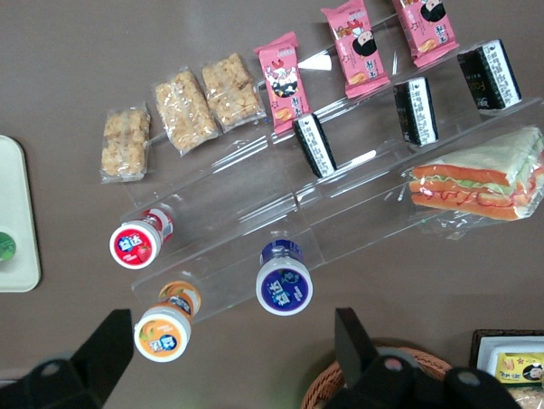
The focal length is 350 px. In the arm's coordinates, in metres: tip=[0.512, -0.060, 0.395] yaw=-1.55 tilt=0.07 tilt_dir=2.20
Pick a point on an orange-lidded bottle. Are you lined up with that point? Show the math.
Orange-lidded bottle: at (163, 330)
Spot straight below the gripper: (269, 182)
Gap right in the picture ~ -0.099 m
Gap up in the picture ~ -0.115 m
Picture right, in the arm's axes = (cos(yaw), sin(yaw)) = (cos(-1.55), sin(-1.55)) = (0.021, -1.000)
Picture up, in the arm's axes = (-sin(yaw), cos(yaw)) = (1.000, 0.021)
Move = gap right * picture right + gap up * picture up = -0.099 * (0.021, -1.000) + (-0.115) * (1.000, 0.021) = (-0.117, 0.097) m
Target = tip + move = (0.512, -0.060) + (-0.117, 0.097) = (0.395, 0.037) m
Distance to move = sqrt((-0.117)**2 + 0.097**2) = 0.152 m
Lined up (within 0.02 m)? 0.152 >= 0.02, so no
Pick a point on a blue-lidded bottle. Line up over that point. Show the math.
Blue-lidded bottle: at (284, 283)
Spot straight below the gripper: (269, 182)
Gap right in the picture ~ 0.022 m
Gap up in the picture ~ -0.064 m
Picture right, in the arm's axes = (cos(yaw), sin(yaw)) = (cos(-1.55), sin(-1.55)) = (0.021, -1.000)
Picture up, in the arm's axes = (-sin(yaw), cos(yaw)) = (1.000, 0.021)
Move = gap right * picture right + gap up * picture up = 0.022 * (0.021, -1.000) + (-0.064) * (1.000, 0.021) = (-0.064, -0.023) m
Target = tip + move = (0.512, -0.060) + (-0.064, -0.023) = (0.448, -0.083) m
Distance to move = sqrt((-0.064)**2 + (-0.023)**2) = 0.068 m
Lined up before the move (within 0.02 m)? 0.068 >= 0.02, so no
